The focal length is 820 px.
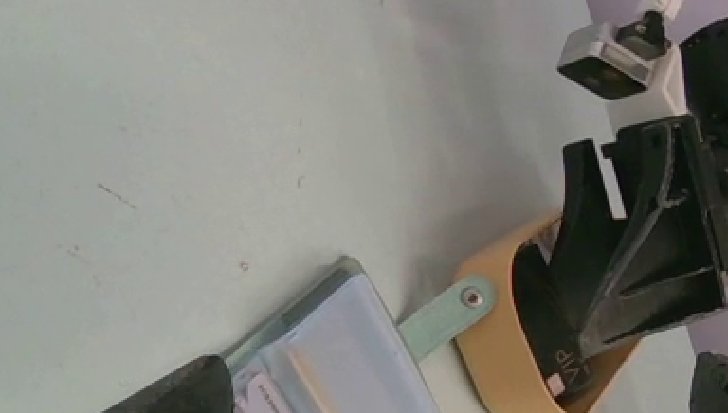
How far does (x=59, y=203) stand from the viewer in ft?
0.91

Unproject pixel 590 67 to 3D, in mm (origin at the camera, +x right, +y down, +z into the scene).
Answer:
(123, -75, 434)

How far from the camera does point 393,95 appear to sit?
1.496 ft

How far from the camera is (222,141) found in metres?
0.34

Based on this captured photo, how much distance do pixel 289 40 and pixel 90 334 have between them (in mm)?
185

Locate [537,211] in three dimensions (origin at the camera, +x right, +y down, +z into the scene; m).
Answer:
(0.120, 0.003, 0.550)

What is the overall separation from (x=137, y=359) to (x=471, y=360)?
0.617 feet

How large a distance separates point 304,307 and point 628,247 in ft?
0.55

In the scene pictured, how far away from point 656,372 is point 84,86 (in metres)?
0.50

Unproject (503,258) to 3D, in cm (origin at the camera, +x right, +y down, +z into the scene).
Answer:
(7.2, 2.7, 41.0)

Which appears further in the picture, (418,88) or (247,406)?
(418,88)

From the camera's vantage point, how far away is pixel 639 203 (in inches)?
15.89

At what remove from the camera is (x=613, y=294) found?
39.6 centimetres

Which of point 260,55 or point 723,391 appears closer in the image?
point 723,391

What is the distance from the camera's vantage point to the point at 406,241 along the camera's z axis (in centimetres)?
41.9

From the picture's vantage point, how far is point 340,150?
1.315 ft

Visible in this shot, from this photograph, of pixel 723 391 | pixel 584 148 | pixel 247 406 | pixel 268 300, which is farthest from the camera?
pixel 584 148

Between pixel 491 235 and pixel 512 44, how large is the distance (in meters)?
0.19

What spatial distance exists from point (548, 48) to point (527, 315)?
12.67 inches

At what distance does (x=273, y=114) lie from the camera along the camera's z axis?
0.37 meters

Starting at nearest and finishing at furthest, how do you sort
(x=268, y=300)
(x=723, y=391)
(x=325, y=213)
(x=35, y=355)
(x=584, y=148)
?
(x=723, y=391) → (x=35, y=355) → (x=268, y=300) → (x=325, y=213) → (x=584, y=148)

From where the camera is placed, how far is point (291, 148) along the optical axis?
1.226 feet
